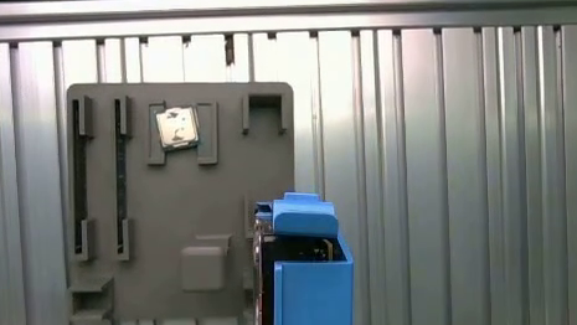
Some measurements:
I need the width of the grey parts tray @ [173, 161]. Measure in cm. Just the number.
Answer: 16.4
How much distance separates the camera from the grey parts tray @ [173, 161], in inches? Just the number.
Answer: 17.8
